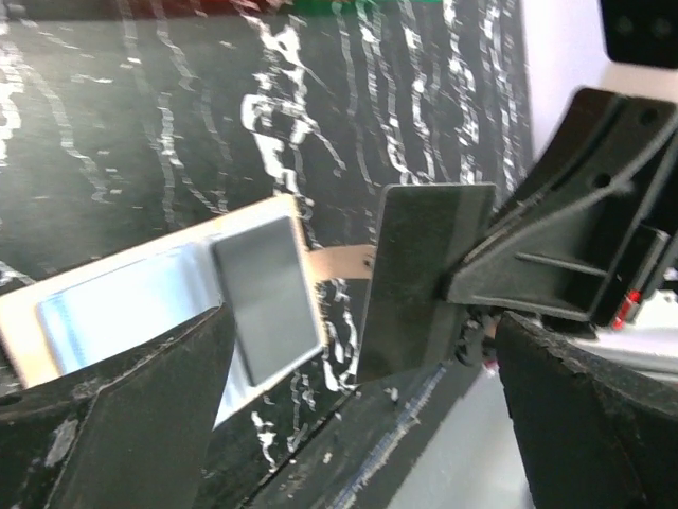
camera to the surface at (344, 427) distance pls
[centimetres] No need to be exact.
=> I'd say 34 centimetres.
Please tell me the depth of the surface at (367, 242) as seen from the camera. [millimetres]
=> It's roughly 352 millimetres from the lens.
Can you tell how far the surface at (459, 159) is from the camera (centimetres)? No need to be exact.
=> I'd estimate 48 centimetres.
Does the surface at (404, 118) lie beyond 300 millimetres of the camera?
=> Yep
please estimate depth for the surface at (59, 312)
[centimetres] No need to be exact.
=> 18 centimetres.
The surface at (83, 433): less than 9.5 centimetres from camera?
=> Yep
